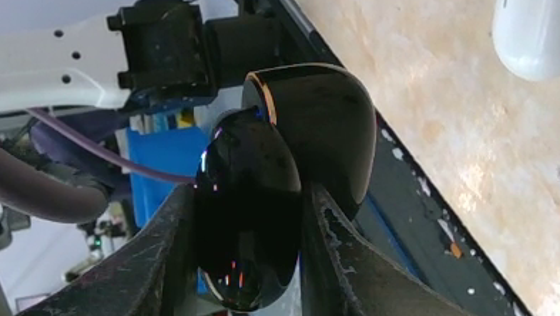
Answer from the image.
Could you work out the distance between pixel [399, 170] and pixel [462, 208] in centimetres?
6.5 cm
Tell me the distance between the camera and pixel [89, 4]. Measure in centimetres.
79.3 cm
Between pixel [261, 177] and pixel [34, 86], which is nearer the lens?
Pixel [261, 177]
Depth reading at pixel [230, 2] in centimetres?
69.9 cm
What depth would a depth sensor at the camera report for pixel [399, 170] in centimetres?
40.2 cm
Of pixel [368, 17] and pixel [462, 208], which is a longer way from the camera?
Pixel [368, 17]
How far are pixel [230, 2] and pixel [261, 177] from each other in centimetres?
60.7 cm
